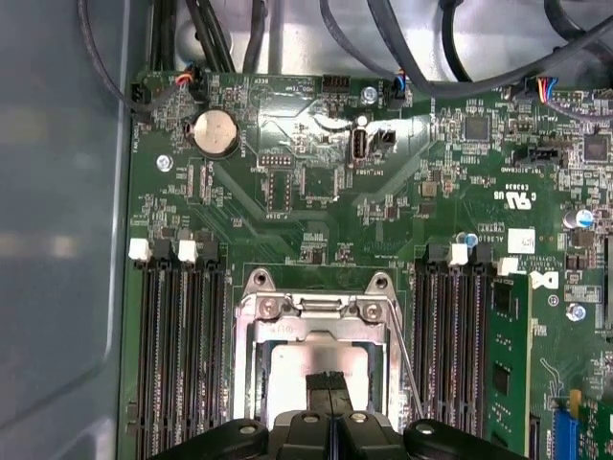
Prompt: Tell me how far into the scene the metal-framed socket at (251, 327) sits, measured from the camera.
Response: about 171 mm

Prompt: Tell me how far into the scene the shiny silver-grey square cpu at (297, 379) sits, measured from the camera.
Response: about 166 mm

Prompt: distance camera the green motherboard at (287, 191)
Response: about 177 mm

Prompt: Give me the range from the camera to the point at (449, 42).
Response: about 185 mm

Prompt: Distance between the point at (449, 42) and the metal-framed socket at (251, 327) please
Response: about 166 mm

Prompt: What is the depth value of the point at (487, 180)?
Response: about 179 mm

Prompt: Tell me the distance from the camera to the point at (297, 169).
Response: about 177 mm

Prompt: Can you tell if the point at (459, 345) is closer to the camera than the point at (81, 180)?
Response: no

